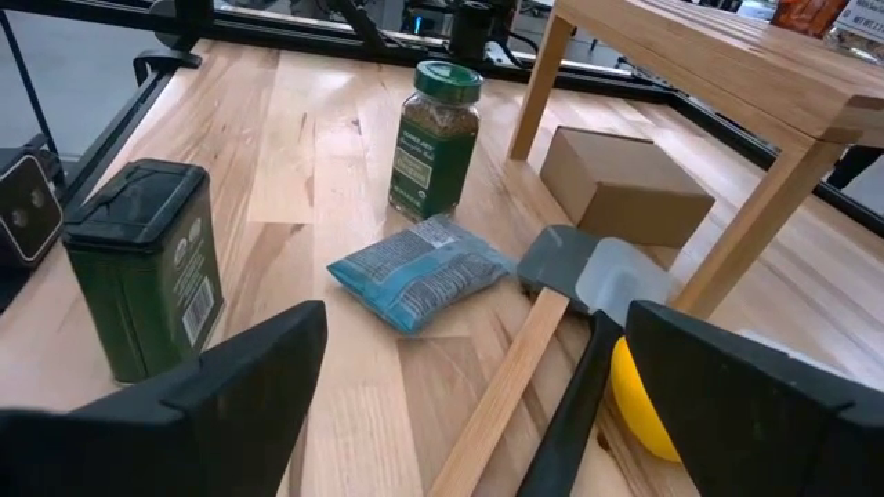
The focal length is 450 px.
Input: Tell me the horizontal and vertical moves to align the end effector with the green-lidded jar at pixel x=437, y=135. Answer in metres. Return JSON. Use signs: + is right and down.
Output: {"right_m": -0.012, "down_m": -0.022}
Input: The cardboard box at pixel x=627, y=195 right of the gripper? Return JSON.
Output: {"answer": true}
Input: What distance lies between the blue packet and the tips of the gripper (metres)? Return JSON.
Output: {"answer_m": 0.150}
